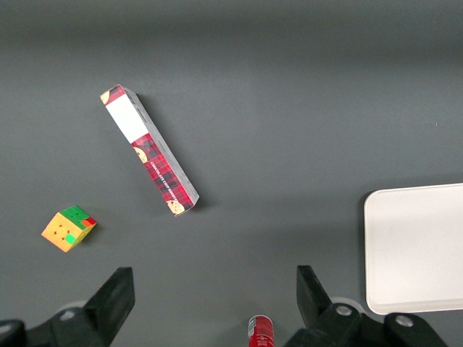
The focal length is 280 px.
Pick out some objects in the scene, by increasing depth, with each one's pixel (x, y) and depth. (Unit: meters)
1. red plaid cookie box: [124, 106], 0.456 m
2. yellow puzzle cube: [70, 225], 0.521 m
3. red can: [260, 330], 0.547 m
4. white plastic tray: [414, 236], 0.566 m

